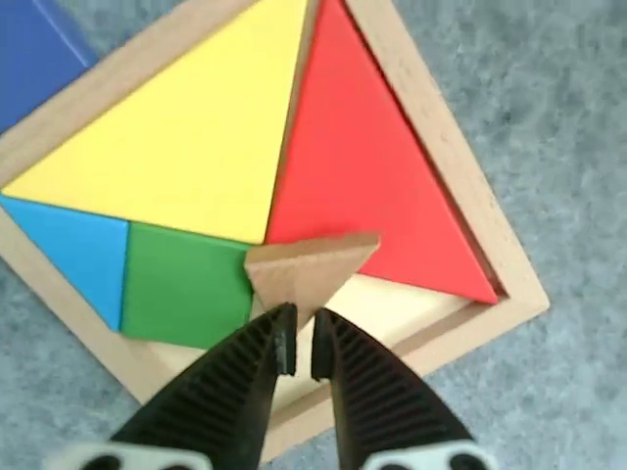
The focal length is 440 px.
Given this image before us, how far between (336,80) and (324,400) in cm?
9.4

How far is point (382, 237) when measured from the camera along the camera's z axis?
11.9 centimetres

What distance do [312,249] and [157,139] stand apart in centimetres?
4.7

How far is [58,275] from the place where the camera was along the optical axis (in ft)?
0.39

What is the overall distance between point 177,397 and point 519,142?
0.350 feet

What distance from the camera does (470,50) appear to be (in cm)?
11.5

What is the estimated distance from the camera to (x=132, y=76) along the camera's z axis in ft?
0.35

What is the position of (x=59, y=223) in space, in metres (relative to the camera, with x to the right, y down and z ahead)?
(-0.069, -0.003, 0.115)

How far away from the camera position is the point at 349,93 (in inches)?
4.26

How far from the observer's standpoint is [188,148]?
11.0 cm

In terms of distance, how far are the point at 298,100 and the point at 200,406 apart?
0.07m

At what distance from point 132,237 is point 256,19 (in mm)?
63

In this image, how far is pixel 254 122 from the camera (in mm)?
108

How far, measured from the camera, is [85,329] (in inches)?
4.95

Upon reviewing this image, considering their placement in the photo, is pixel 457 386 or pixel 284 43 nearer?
pixel 284 43

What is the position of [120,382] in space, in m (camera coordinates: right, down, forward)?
(-0.061, 0.044, 0.132)

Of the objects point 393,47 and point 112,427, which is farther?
point 112,427

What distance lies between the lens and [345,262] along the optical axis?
11.2 centimetres

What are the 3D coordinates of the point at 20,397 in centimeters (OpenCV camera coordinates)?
(-9.8, 5.2, 14.2)

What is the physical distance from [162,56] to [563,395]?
6.23 inches

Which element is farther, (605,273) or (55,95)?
(605,273)
